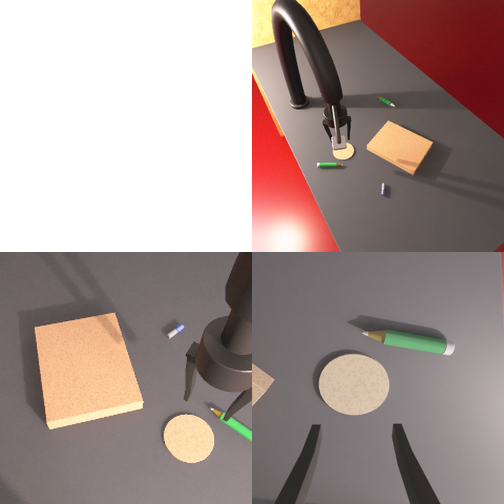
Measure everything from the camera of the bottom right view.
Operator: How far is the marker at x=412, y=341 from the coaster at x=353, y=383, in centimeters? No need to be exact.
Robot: About 9 centimeters.
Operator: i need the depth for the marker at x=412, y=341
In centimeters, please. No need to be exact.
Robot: About 22 centimeters.
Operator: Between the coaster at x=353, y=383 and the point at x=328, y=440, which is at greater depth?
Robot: The point at x=328, y=440.
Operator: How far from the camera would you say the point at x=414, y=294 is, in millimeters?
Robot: About 211 millimeters.
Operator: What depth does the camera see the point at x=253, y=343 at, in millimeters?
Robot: About 219 millimeters.
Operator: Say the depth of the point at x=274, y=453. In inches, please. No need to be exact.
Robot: About 12 inches.
